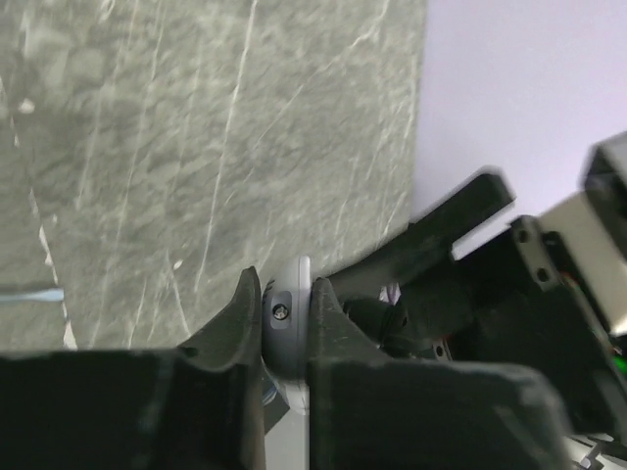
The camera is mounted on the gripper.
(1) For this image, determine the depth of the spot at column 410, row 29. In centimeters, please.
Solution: It's about 56.8 centimeters away.
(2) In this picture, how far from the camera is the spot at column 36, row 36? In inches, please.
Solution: That's 7.7 inches.
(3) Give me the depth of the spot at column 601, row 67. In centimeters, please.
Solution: Approximately 53.5 centimeters.
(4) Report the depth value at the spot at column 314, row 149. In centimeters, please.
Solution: Roughly 42.3 centimeters.
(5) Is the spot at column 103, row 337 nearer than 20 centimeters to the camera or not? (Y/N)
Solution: N.
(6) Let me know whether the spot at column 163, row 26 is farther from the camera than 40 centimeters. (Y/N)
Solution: N.
